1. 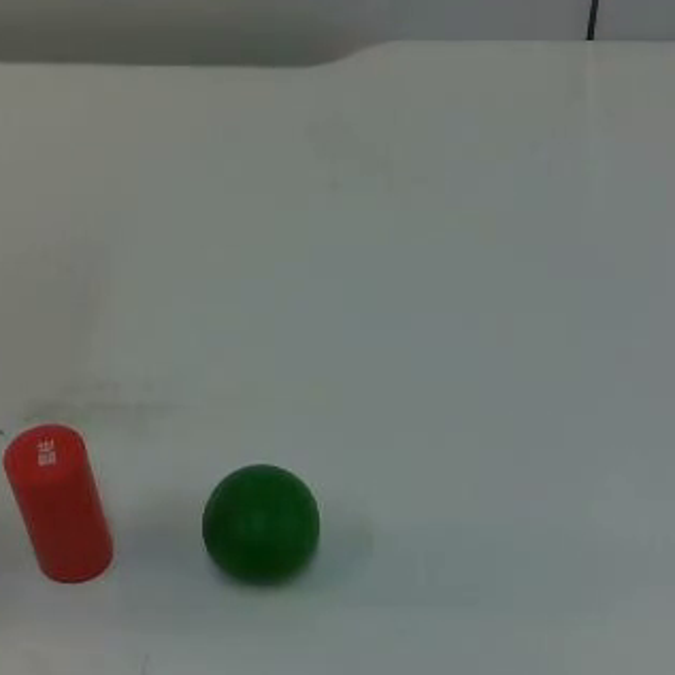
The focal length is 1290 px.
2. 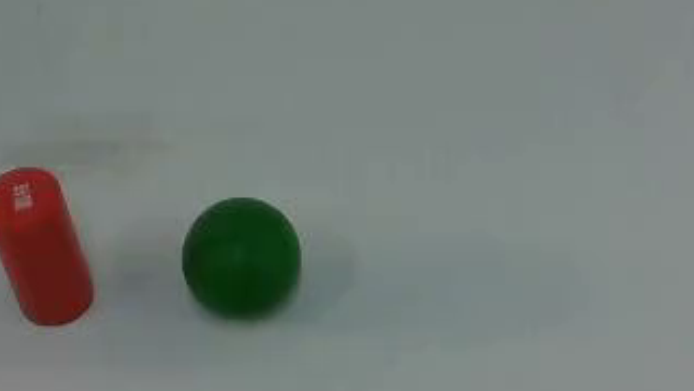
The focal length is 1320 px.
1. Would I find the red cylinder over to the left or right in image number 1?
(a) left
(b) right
a
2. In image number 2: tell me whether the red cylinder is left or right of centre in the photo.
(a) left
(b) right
a
